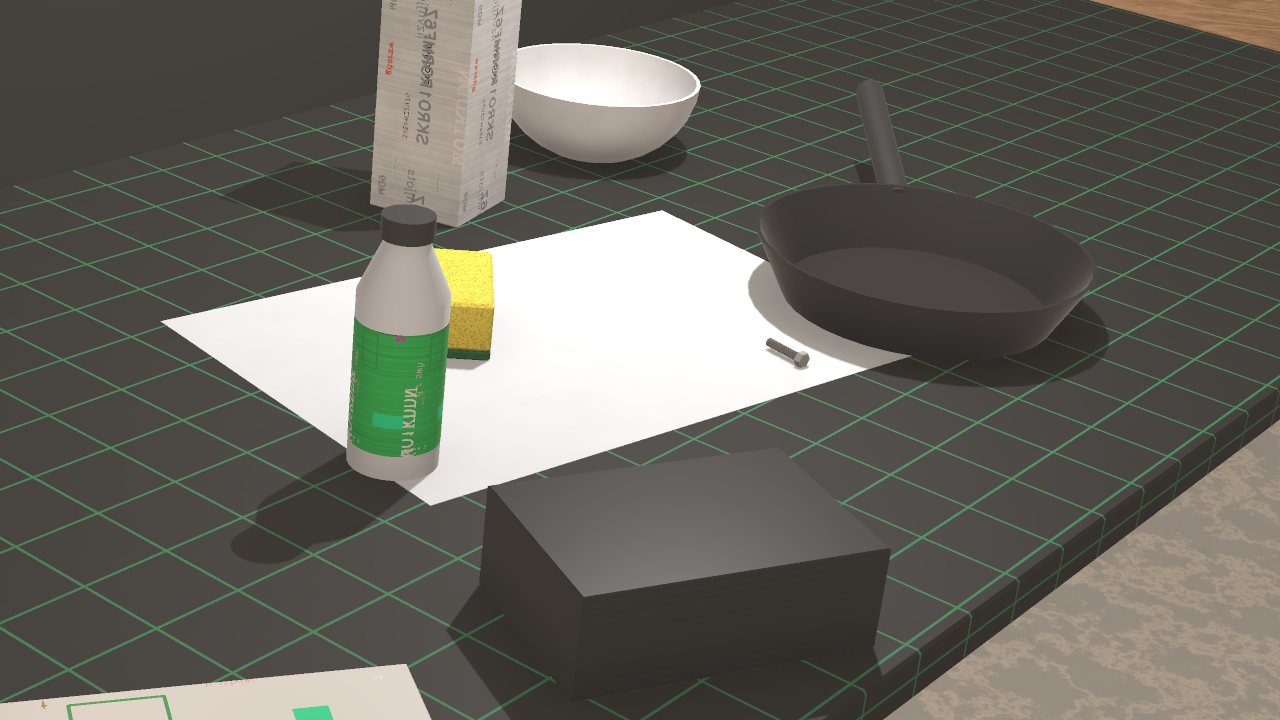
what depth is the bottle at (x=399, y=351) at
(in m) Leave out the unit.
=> 1.18
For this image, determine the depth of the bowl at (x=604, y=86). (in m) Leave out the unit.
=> 1.82
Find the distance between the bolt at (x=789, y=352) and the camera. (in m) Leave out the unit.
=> 1.42
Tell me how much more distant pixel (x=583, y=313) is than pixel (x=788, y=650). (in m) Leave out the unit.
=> 0.38
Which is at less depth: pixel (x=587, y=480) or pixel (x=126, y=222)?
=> pixel (x=587, y=480)
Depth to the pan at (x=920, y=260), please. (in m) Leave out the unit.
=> 1.60
